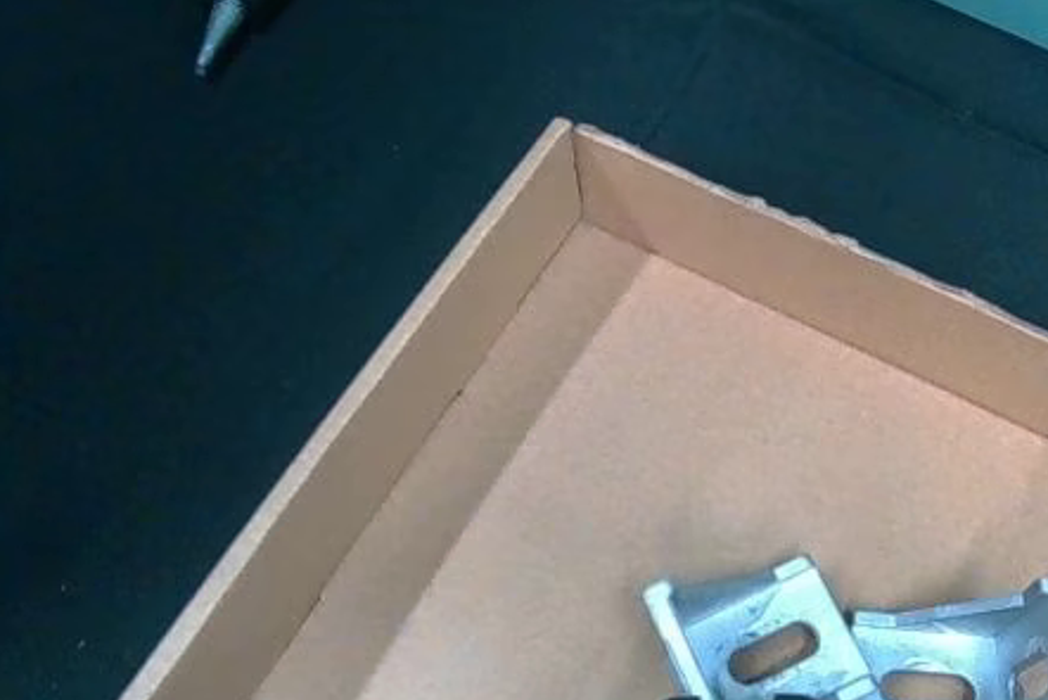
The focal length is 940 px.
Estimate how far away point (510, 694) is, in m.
0.220
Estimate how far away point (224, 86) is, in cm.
29.4
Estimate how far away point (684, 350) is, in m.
0.260
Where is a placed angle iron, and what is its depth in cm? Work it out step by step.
Location: (755, 653)
Endpoints: (677, 675), (839, 606)
Size in the image = √((839 − 677)² + (675 − 606)²) = 176 px
Physical size ≈ 4.2 cm
Depth = focal length × physical size ÷ size in the image = 940 × 4.2 ÷ 176 = 22.4 cm
